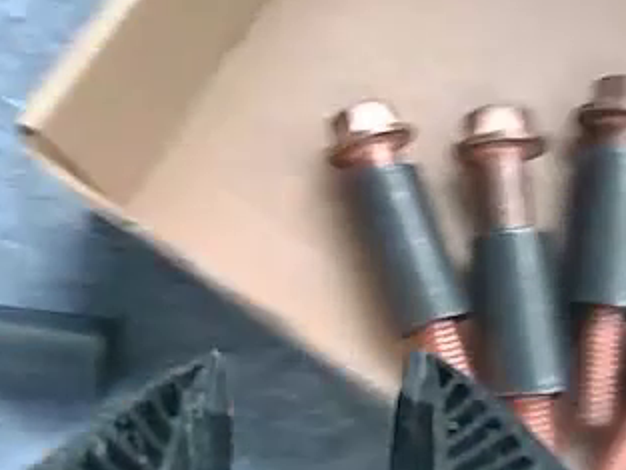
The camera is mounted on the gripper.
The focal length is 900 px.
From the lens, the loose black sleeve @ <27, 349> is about 7 in away.
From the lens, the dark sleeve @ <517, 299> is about 7 in away.
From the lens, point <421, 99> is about 8 in away.
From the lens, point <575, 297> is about 7 in away.
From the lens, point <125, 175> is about 8 in away.
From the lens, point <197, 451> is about 4 in away.
